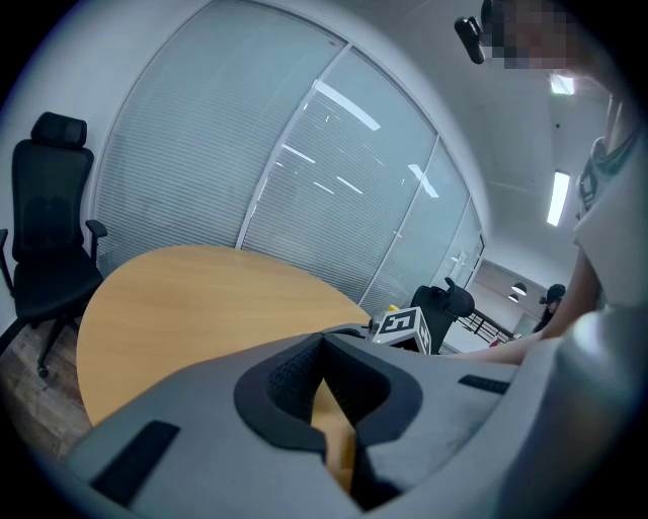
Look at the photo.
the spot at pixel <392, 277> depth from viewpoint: 145.5 centimeters
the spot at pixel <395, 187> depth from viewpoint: 109.0 centimeters
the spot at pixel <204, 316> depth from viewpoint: 30.2 centimeters
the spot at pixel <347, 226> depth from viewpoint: 106.5 centimeters
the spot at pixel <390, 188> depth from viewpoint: 107.8 centimeters
